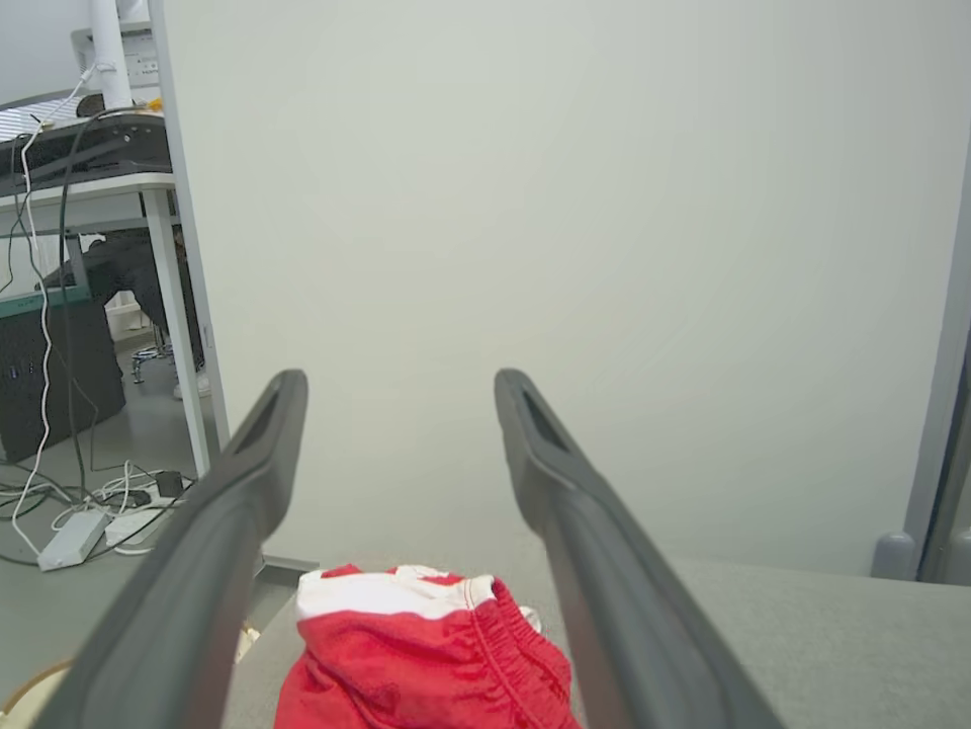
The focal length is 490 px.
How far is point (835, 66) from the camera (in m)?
0.504
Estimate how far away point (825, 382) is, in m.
0.583
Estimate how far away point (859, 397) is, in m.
0.575
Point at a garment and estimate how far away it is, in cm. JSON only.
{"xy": [428, 654], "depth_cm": 27.1}
